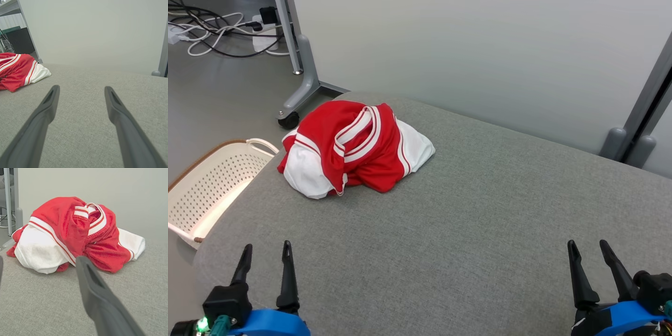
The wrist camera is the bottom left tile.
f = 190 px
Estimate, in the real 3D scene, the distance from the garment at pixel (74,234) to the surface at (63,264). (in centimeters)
~7.7 cm

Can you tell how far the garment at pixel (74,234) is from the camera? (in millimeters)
~289 mm

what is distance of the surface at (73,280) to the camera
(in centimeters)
~33.5 cm

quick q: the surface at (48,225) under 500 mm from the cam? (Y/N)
Y

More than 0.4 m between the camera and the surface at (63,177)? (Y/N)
Y

